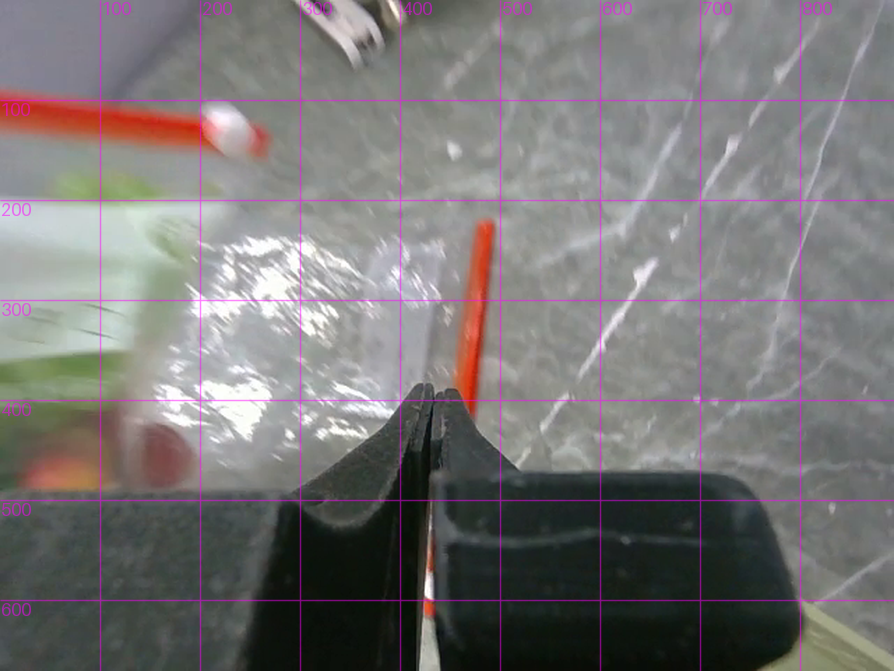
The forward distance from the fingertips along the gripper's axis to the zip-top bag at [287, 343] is 17 cm.
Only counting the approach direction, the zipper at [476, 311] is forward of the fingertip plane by 18 cm.
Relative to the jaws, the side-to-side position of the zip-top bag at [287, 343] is 12 cm left.
